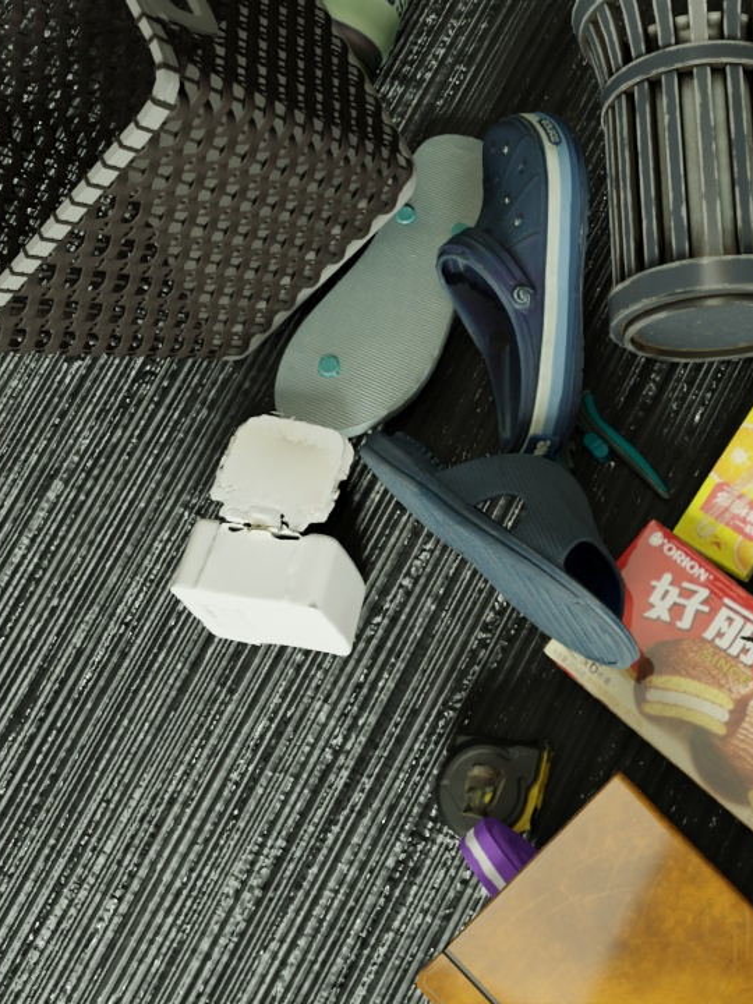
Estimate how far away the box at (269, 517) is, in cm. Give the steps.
Edge pixels: (268, 415), (268, 644)
Physical size ≈ 15.3 cm
Size in the image = 644 − 415 = 229 px
Focal length ≈ 1280 px
Depth = focal length × physical size / size in the image = 1280 × 15.3 / 229 = 85.5 cm
